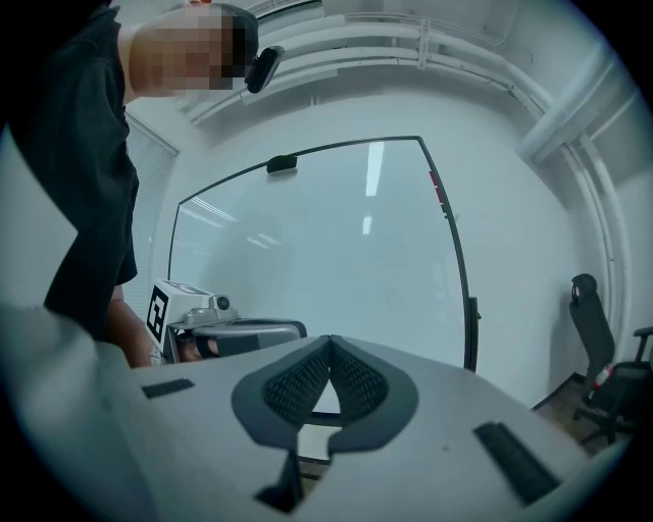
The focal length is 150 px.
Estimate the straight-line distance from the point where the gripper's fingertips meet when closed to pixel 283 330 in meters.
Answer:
0.039

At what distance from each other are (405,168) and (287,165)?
40.9cm

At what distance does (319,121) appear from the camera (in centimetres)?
93.8

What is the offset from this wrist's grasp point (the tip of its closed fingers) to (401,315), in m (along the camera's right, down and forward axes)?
(0.209, 0.097, 0.280)

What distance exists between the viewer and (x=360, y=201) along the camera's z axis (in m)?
0.449

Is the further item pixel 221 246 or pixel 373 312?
pixel 221 246

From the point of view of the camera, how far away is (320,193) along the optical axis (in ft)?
1.568

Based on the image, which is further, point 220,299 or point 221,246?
point 221,246

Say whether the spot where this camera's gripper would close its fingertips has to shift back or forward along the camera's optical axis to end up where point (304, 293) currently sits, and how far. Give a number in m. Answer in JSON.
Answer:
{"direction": "forward", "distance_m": 0.338}

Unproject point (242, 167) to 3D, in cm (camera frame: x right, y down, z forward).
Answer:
(-67.2, -73.7, 101.5)

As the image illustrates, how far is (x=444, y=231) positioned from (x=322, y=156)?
0.480m

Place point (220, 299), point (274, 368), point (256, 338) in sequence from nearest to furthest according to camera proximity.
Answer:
point (274, 368)
point (256, 338)
point (220, 299)

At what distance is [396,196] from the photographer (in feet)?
1.411

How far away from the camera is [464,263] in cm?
38.0

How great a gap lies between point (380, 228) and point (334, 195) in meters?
0.180

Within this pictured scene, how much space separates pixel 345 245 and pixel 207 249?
22.29 inches

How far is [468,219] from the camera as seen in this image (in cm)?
41.8

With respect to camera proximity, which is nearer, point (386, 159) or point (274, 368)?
point (274, 368)

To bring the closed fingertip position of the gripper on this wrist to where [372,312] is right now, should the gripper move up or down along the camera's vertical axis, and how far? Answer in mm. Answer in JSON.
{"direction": "down", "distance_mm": 88}

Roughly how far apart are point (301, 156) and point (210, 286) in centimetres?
62.2

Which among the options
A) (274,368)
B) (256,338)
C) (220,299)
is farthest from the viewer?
(220,299)

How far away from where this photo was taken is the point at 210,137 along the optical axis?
1128 mm

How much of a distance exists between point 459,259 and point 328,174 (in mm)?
490

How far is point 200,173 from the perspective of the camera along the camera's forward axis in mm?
1114

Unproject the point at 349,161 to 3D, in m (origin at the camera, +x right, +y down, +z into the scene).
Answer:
(0.075, -0.345, 0.476)

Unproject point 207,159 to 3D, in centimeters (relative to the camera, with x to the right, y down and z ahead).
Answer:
(-120.7, -102.3, 114.9)

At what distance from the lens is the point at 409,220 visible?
414 mm
